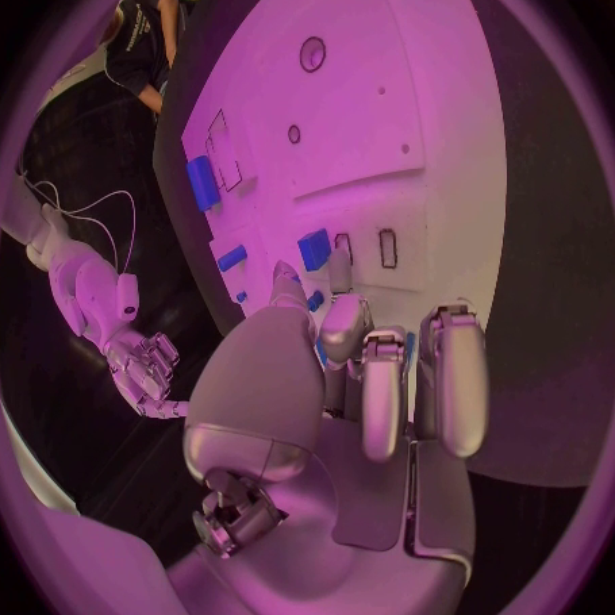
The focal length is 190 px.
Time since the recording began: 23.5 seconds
What is the distance between the small blue block located at 314,249 and the surface at 391,237, measured point to point? No need to be exact. 6 cm
Can you tell if the small blue block located at 314,249 is more than 6 cm away from the camera? Yes
Can you tell how far the surface at 307,250 is from the camera? No need to be exact. 13 cm
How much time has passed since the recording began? 23.5 seconds
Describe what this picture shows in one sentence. A robot hand reaches over a table holding several small objects, with another robot arm at the left and part of a person in the background.
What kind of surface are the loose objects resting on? They are on a pale tabletop with light sheets that have dark outlines drawn on them.
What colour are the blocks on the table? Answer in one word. Blue
